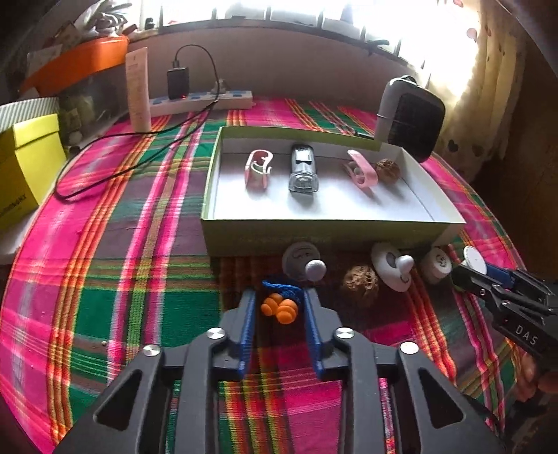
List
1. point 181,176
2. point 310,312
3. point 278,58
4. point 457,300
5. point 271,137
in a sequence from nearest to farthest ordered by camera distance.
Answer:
point 310,312
point 457,300
point 181,176
point 271,137
point 278,58

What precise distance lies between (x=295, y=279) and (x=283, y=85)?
1.795ft

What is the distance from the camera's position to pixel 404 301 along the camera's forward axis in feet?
0.448

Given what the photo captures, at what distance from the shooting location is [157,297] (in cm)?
11.8

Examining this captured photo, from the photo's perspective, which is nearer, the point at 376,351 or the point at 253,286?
the point at 376,351

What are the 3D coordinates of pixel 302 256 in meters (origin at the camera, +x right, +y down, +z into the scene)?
(0.014, 0.011, 0.129)

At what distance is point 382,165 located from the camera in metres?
0.221

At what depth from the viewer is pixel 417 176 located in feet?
0.731

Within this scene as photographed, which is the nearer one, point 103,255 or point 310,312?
point 310,312

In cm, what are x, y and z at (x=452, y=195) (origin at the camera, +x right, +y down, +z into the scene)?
(28.6, -6.9, 26.5)

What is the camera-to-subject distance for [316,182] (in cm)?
18.6

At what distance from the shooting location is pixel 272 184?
0.200 metres

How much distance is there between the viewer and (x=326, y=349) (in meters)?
0.070

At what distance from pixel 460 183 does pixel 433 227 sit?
1.013 ft

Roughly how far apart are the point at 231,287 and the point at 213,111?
1.149ft

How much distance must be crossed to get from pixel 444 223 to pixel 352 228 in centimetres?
9.7

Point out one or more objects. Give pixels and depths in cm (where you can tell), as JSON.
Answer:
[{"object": "shallow white box", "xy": [314, 234], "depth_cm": 13.4}, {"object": "grey hook disc", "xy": [301, 262], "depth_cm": 12.8}, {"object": "power strip", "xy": [202, 99], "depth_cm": 32.6}, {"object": "blue cord", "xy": [279, 287]}, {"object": "small white jar", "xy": [435, 265], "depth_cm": 13.9}, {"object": "walnut", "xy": [387, 170], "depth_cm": 21.9}]

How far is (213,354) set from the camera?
2.58 inches
